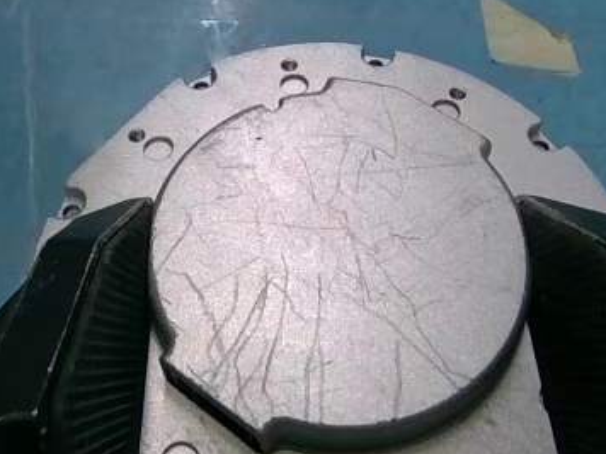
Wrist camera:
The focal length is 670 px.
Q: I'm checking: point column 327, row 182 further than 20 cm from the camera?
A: nope
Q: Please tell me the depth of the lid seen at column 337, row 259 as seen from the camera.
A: 9.3 cm
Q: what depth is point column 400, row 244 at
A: 9.5 cm
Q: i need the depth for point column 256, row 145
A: 10.3 cm
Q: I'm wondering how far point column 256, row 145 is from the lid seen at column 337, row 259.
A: 2.3 cm
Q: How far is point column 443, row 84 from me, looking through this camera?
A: 12.0 cm
